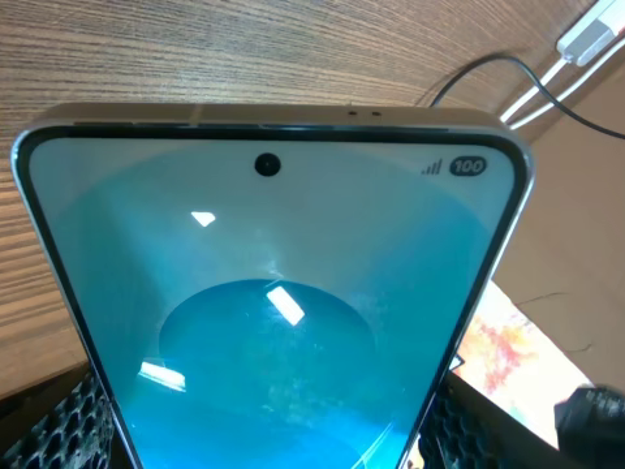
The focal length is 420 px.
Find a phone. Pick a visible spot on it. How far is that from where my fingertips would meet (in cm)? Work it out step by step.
Where the fingertips would meet: pixel (264, 385), depth ~ 9.5 cm
Phone: pixel (275, 236), depth ~ 6.4 cm
Ahead = object depth - fingertip depth = 6.4 - 9.5 = -3.1 cm
Right of the fingertips ~ 0.2 cm
Down from the fingertips ~ -3.4 cm
Total distance = sqrt(ahead**2 + right**2 + down**2) = sqrt((-3.1)**2 + 0.2**2 + (-3.4)**2) = 4.6 cm
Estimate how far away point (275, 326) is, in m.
0.07
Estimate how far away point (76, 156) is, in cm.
5.8
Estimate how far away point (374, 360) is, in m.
0.08
